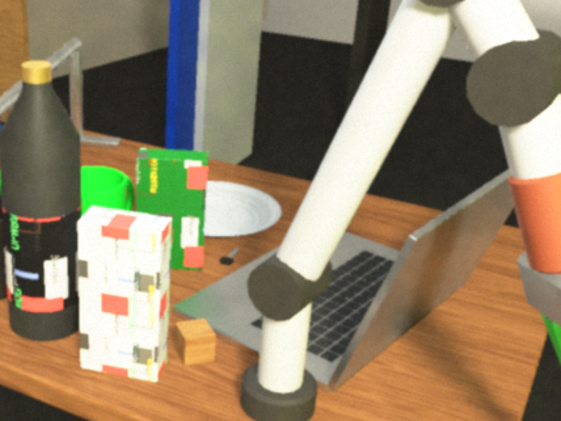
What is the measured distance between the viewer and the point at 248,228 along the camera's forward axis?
124.1 centimetres

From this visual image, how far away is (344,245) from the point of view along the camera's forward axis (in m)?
1.206

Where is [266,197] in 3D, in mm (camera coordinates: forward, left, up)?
(1316, 22, 20)

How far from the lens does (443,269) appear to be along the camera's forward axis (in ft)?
3.218

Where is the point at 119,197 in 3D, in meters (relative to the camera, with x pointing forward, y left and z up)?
(1.102, 0.211, 0.018)

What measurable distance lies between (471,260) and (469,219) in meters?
0.174

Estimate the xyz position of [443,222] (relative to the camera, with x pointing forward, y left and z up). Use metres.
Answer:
(0.834, -0.153, -0.012)

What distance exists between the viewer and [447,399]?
0.922 meters

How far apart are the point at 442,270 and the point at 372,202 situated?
1.356 ft

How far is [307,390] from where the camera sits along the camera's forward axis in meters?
0.851

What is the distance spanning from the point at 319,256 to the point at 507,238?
60.8 cm

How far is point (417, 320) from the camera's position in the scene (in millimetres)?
1050

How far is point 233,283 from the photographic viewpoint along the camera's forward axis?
1.078 meters

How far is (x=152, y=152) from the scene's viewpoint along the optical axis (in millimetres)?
1074

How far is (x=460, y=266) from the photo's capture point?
1.057m
